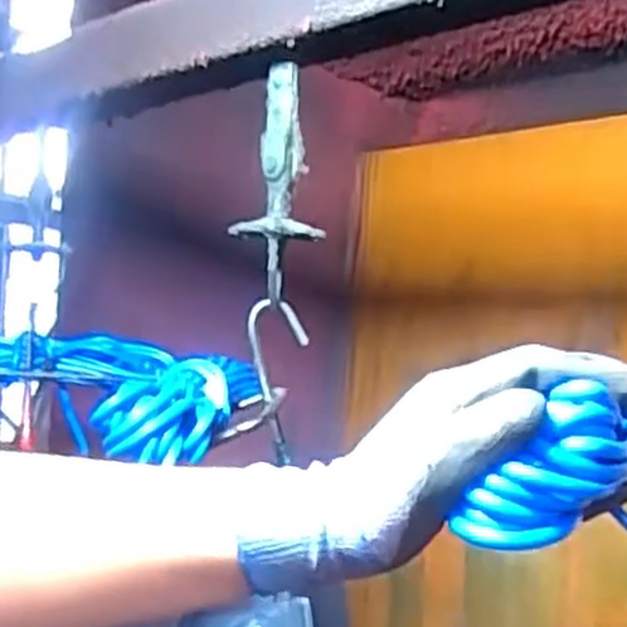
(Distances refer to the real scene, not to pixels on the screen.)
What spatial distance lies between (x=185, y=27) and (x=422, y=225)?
89.9cm

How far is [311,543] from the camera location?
0.42 meters

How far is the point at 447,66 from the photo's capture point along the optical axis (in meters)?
1.66

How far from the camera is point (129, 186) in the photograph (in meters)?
1.65

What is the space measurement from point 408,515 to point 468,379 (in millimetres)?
74

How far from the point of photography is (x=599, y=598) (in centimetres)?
130.9

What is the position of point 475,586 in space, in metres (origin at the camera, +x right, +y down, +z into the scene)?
(0.262, 0.442, 1.483)

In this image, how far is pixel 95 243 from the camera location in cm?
175.5

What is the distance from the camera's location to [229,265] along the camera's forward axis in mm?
1664

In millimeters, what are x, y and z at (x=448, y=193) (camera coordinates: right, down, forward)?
(235, -203, 1646)

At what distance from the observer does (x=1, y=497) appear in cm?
44.1

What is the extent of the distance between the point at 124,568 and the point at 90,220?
4.493 ft

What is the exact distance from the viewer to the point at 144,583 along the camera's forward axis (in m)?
0.42

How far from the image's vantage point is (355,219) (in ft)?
5.79

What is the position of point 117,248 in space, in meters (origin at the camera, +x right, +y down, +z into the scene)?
(-0.349, -0.112, 1.743)

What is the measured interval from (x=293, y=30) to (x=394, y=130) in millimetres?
1159

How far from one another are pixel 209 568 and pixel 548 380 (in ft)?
0.57
